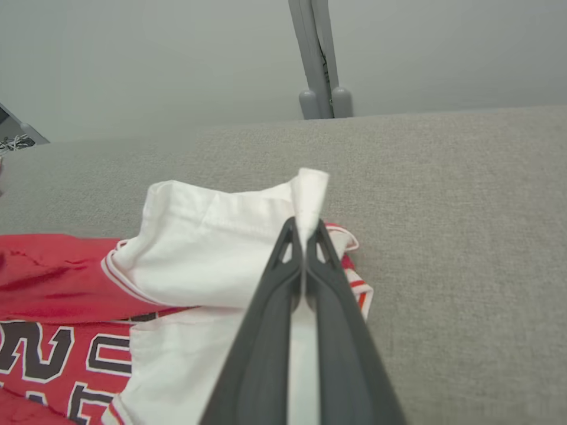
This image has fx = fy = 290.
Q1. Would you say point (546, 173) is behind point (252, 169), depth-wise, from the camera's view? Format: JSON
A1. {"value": false}

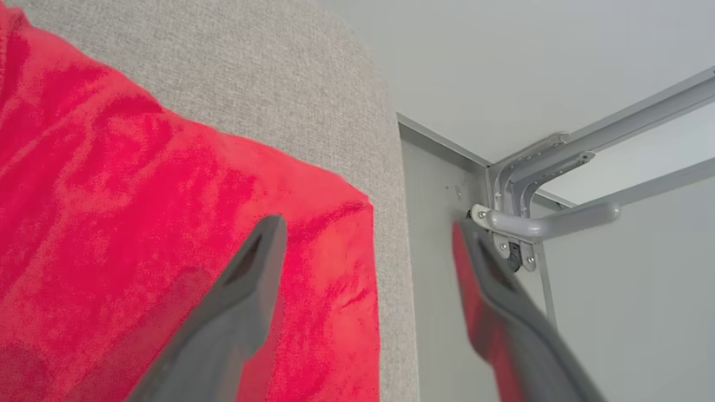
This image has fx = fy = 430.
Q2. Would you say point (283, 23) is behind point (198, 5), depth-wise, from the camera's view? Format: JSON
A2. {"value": true}

